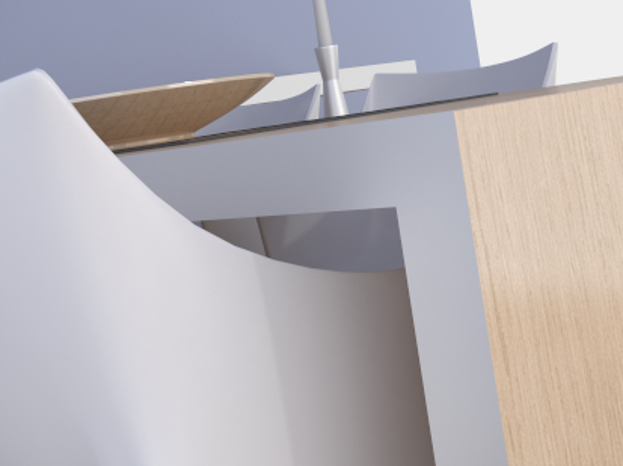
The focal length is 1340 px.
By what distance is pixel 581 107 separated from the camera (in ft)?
3.57

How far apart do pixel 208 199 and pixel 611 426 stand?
381 millimetres

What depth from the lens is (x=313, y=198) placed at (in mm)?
1095

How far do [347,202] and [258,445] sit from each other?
0.20 meters

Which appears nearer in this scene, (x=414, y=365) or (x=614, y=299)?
(x=614, y=299)

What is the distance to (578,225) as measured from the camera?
3.53 feet

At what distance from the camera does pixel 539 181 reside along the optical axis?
1.05 metres

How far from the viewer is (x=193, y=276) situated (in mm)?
1007

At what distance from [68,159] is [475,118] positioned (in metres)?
0.30

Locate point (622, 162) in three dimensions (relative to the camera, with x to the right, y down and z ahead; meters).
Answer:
(0.25, -0.06, 1.12)

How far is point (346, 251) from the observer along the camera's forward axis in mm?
2603

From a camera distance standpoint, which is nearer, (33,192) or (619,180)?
(33,192)

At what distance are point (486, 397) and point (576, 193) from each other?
19cm

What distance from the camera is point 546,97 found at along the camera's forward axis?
3.47 feet

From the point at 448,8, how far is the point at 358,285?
365 cm

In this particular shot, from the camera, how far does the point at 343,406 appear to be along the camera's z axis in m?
1.11

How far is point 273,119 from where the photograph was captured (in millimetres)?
2978

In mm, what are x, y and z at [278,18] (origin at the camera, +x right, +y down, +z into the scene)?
(-101, -659, 4091)

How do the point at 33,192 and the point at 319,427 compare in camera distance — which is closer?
the point at 33,192

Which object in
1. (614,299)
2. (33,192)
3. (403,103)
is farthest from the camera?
(403,103)

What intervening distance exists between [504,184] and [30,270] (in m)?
0.36

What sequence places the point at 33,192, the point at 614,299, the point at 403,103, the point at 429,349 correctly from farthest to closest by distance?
1. the point at 403,103
2. the point at 614,299
3. the point at 429,349
4. the point at 33,192

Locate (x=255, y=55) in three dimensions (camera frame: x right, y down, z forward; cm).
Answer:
(-17, -54, 402)
